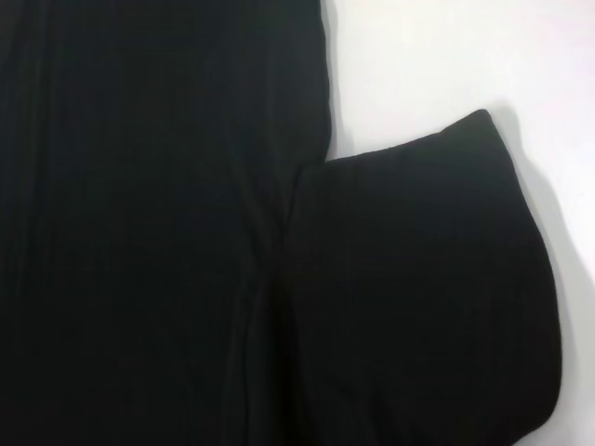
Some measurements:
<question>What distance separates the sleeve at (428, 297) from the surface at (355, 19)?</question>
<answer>5.7 inches</answer>
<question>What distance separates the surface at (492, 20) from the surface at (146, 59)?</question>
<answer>8.9 inches</answer>
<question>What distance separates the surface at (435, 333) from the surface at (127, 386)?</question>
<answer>6.5 inches</answer>
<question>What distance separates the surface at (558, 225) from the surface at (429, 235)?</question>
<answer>1.8 inches</answer>
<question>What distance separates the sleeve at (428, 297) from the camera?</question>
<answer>8.4 inches</answer>
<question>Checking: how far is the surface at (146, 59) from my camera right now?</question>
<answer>14.6 inches</answer>
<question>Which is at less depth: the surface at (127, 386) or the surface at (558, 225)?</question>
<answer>the surface at (558, 225)</answer>
